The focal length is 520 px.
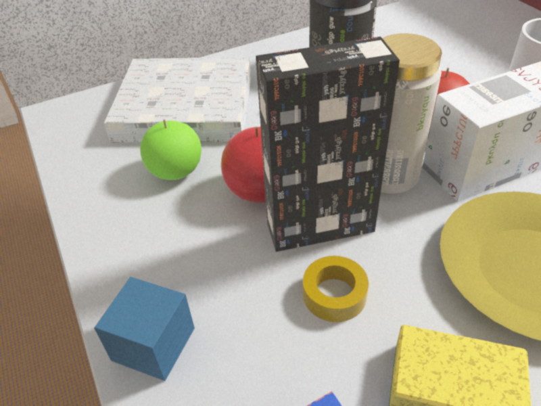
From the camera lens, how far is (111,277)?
0.46 meters

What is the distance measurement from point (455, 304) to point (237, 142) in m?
0.23

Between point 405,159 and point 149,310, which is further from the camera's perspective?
point 405,159

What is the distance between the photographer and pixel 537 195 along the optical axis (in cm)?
48.3

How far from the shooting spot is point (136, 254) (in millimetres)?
477

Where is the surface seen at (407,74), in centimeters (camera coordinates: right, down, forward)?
(11.0, -10.4, 42.1)

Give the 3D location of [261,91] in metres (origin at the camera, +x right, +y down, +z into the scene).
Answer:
(-0.007, -0.080, 0.376)

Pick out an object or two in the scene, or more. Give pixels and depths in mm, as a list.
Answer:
- block (146,327): 366 mm
- box (182,97): 605 mm

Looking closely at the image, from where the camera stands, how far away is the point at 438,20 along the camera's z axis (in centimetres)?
77.3

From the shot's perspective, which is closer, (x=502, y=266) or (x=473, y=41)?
(x=502, y=266)

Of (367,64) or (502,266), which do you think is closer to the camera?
(367,64)

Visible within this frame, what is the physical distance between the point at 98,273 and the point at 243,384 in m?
0.17

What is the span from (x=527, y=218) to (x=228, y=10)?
0.56 metres

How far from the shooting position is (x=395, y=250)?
0.47 meters

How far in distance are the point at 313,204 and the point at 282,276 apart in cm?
6.9

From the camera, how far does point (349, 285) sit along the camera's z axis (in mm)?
441

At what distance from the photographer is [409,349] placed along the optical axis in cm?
36.5

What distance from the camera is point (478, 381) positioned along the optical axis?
0.35 metres
